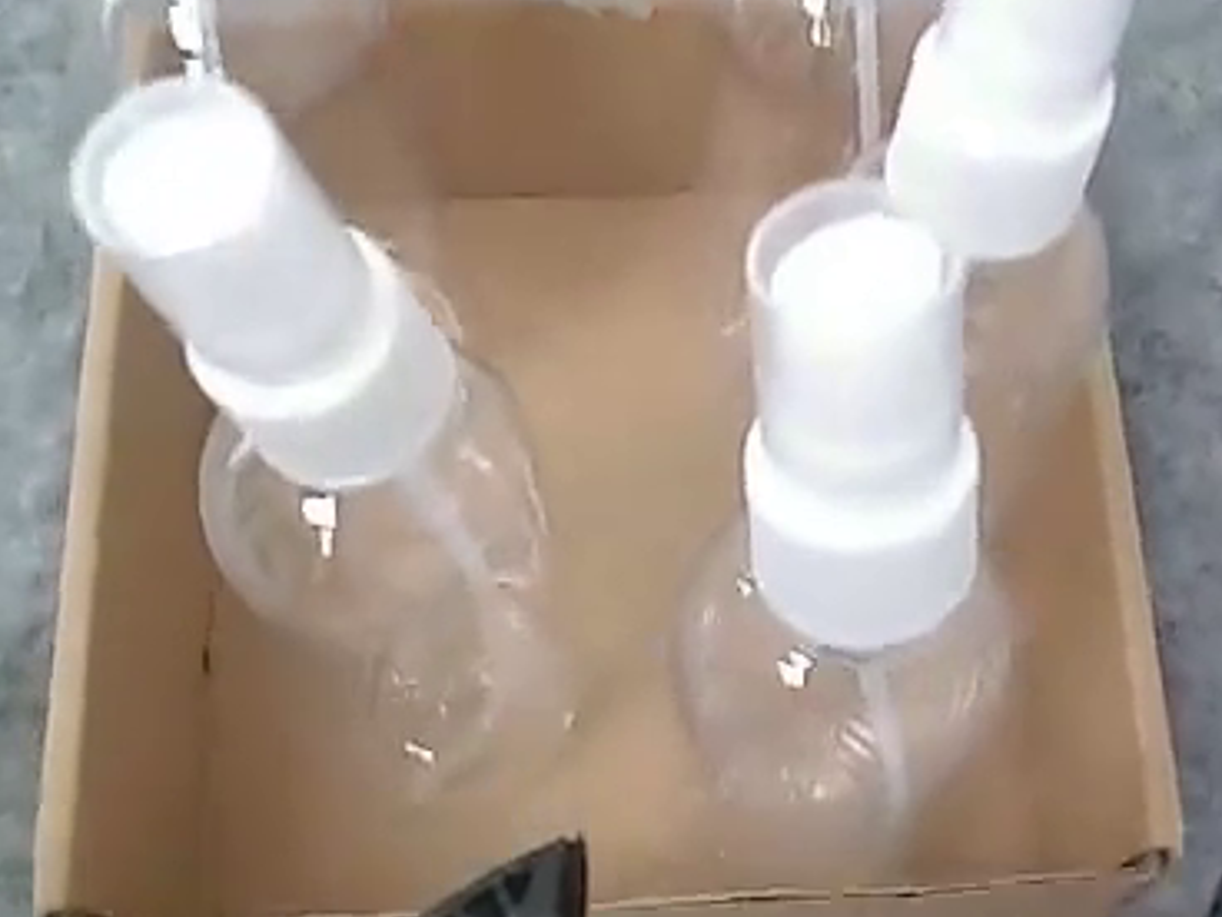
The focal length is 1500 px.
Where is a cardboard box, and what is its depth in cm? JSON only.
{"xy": [217, 845], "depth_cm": 25.7}
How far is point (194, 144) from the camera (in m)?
0.13
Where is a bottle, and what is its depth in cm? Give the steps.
Location: (373, 519)
Endpoints: (200, 478), (481, 367)
Apparent span = √((481 − 200)² + (478 − 367)²) = 302 px
True span ≈ 3.5 cm
Depth = focal length × true span / apparent span = 1500 × 3.5 / 302 = 17.4 cm
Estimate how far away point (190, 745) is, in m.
0.25
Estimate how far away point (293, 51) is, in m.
0.21
